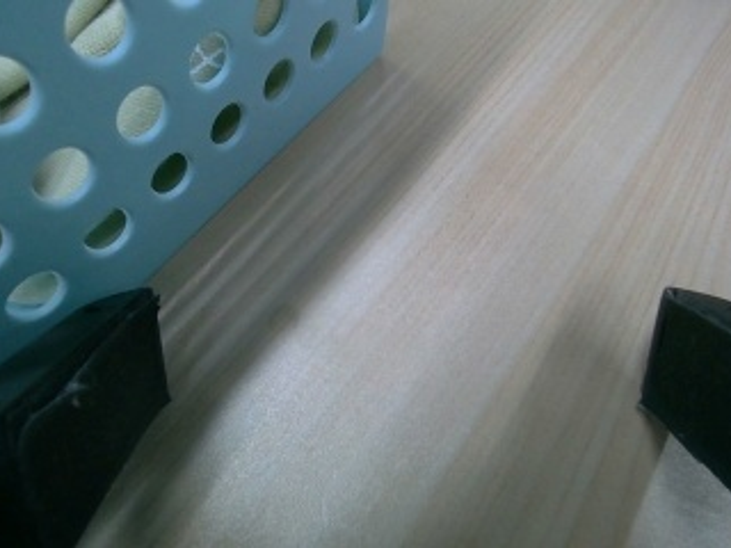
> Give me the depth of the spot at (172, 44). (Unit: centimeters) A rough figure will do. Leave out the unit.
7
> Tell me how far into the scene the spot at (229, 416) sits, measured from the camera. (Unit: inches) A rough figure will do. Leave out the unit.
4
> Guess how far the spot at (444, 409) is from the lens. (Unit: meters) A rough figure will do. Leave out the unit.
0.09
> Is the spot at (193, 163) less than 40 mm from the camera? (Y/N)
N
